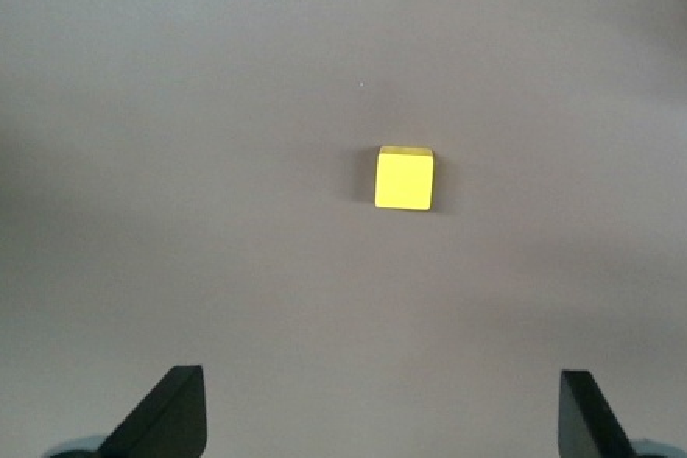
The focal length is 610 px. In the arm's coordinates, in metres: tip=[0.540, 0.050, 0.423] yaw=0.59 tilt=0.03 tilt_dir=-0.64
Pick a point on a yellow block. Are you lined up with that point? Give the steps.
Yellow block: at (404, 175)
Going straight down, the gripper lands at: (407, 173)
Gap right in the image ≈ -0.003 m
Gap up in the image ≈ -0.002 m
Image right, in the arm's axes = (cos(yaw), sin(yaw)) = (cos(0.59), sin(0.59)) = (0.831, 0.556)
Image up, in the arm's axes = (-sin(yaw), cos(yaw)) = (-0.556, 0.831)
Move = gap right × image right + gap up × image up = -0.003 × (0.831, 0.556) + (-0.002) × (-0.556, 0.831) = (-0.001, -0.003) m
New position = tip + move = (0.540, 0.050) + (-0.001, -0.003) = (0.539, 0.047) m
Length of the move = √((-0.001)² + (-0.003)²) = 0.003 m
Lined up (within 0.02 m)? 0.003 < 0.02, so yes
